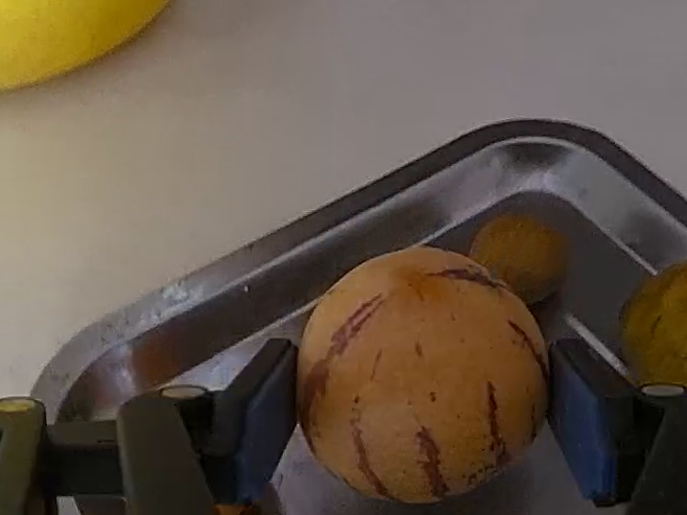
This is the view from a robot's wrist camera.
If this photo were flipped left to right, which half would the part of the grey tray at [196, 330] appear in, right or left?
right
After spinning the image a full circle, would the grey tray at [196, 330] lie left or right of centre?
left
